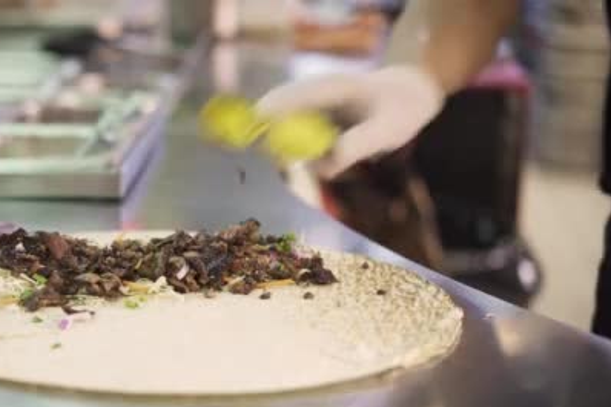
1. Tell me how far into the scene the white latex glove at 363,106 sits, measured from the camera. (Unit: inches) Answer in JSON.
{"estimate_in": 48.8}
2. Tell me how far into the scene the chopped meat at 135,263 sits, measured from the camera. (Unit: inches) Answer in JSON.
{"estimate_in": 41.3}
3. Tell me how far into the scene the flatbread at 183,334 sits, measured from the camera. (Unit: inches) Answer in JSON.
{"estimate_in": 38.2}
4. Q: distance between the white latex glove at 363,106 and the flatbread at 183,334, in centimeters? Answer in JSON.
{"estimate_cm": 33.9}
